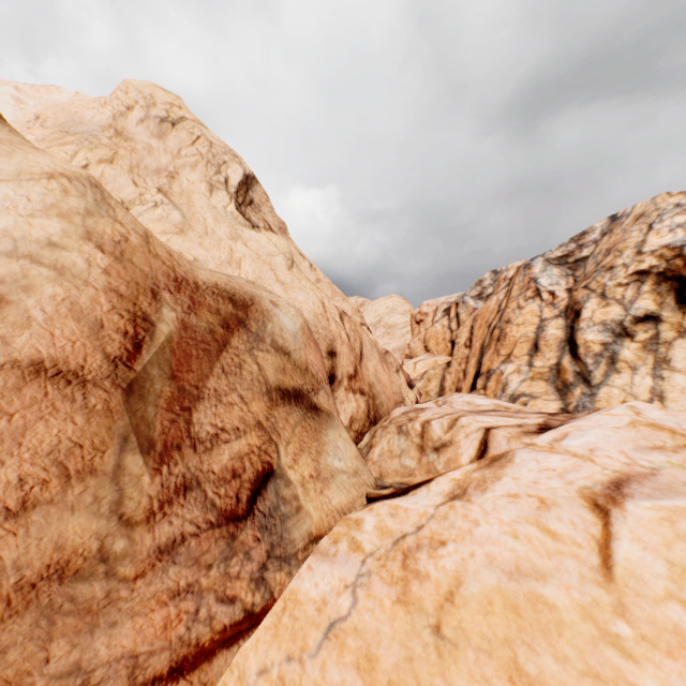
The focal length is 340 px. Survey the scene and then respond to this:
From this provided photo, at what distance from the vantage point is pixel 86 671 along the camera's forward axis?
344 cm

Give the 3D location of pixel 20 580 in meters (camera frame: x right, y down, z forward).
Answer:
(-2.94, 2.17, 3.13)

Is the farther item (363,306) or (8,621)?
(363,306)

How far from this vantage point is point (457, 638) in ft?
11.3

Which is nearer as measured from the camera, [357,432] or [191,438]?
[191,438]

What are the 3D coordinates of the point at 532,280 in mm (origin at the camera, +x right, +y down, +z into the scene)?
(10600, -3513, 19219)

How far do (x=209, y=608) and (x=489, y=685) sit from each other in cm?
310

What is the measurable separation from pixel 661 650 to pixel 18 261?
6.96 m

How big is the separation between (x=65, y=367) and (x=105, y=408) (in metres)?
0.57

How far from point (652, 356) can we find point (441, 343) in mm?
23515

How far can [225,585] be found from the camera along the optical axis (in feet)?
14.0

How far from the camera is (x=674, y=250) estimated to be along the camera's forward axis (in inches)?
535

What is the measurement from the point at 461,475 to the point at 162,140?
1380 centimetres

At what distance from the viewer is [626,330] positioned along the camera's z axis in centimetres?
1370

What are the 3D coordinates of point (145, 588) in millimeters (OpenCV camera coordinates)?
(-2128, 2647, 3691)

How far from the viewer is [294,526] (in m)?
5.18

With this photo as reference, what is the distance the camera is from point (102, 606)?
3480 millimetres

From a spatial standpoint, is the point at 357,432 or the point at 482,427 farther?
the point at 357,432

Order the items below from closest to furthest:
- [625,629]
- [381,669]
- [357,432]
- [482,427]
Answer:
[625,629], [381,669], [482,427], [357,432]

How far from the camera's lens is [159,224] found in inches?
394

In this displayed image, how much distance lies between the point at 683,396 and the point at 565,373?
3693mm

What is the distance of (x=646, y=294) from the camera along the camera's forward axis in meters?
13.7

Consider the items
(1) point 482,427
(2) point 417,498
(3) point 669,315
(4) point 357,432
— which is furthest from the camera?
(3) point 669,315
